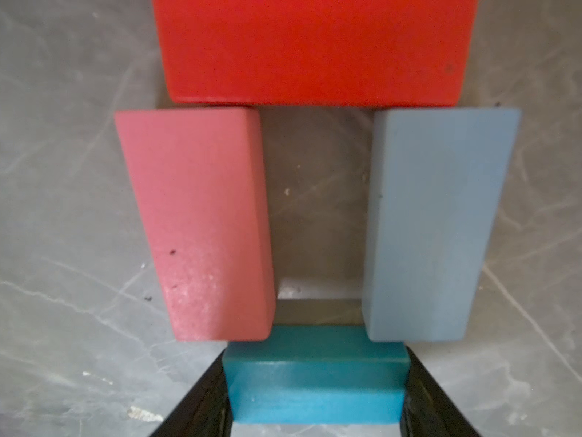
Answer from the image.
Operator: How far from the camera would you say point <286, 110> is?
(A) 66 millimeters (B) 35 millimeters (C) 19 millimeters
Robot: A
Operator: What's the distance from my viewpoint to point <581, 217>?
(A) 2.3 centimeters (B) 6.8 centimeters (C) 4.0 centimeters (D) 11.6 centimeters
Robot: B
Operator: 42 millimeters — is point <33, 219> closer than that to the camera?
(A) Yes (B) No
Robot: B
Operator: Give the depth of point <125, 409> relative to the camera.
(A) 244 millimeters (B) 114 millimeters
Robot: B
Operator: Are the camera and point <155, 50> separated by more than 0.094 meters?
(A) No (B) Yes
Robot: A
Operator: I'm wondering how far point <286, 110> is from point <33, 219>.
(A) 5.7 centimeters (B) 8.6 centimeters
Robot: B
